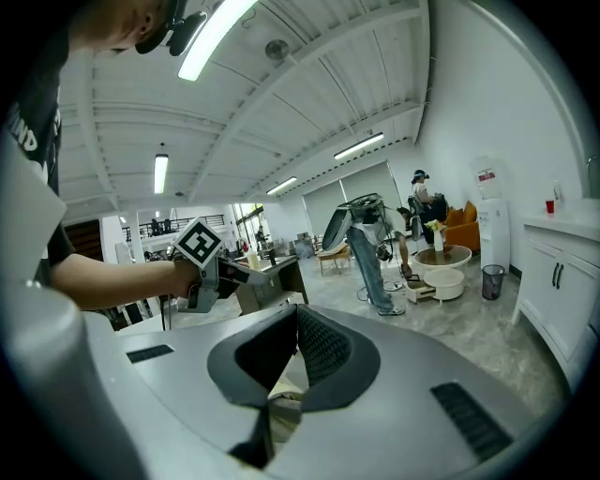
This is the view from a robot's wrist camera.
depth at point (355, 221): 1.23 metres.
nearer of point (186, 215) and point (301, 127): Point (301, 127).
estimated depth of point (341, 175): 4.43 metres.
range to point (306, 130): 2.32 metres.
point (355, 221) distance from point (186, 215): 5.09 metres.
